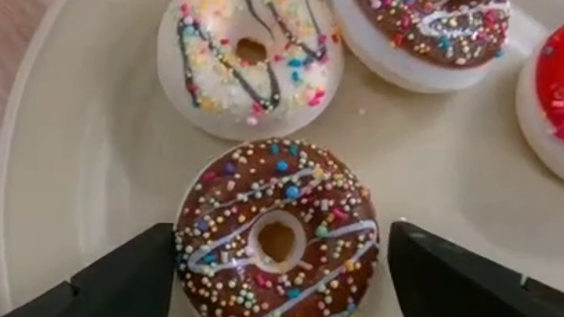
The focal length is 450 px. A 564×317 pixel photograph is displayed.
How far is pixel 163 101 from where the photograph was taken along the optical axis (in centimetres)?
12.5

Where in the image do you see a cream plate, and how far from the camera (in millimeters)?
[58,176], 109 millimeters

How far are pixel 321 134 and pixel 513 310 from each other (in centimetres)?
7.1

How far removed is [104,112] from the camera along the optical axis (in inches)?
4.62

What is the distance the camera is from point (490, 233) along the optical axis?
12.6 cm

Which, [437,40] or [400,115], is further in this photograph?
[400,115]

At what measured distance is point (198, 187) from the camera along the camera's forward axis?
4.08 inches

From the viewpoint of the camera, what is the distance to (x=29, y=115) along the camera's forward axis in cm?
10.6

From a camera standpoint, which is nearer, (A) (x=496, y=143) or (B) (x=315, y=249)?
(B) (x=315, y=249)

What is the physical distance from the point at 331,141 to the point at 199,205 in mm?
45

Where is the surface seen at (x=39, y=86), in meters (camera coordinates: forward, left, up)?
(0.108, 0.061, 0.018)

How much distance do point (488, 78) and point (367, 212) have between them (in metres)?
0.06

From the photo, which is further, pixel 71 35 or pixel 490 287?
pixel 71 35

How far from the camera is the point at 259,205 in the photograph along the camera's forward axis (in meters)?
0.10

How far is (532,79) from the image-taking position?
0.12 metres

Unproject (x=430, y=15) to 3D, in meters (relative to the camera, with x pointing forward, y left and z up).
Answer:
(0.108, -0.035, 0.033)

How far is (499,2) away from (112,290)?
11.3 centimetres

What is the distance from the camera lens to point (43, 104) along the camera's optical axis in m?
0.11
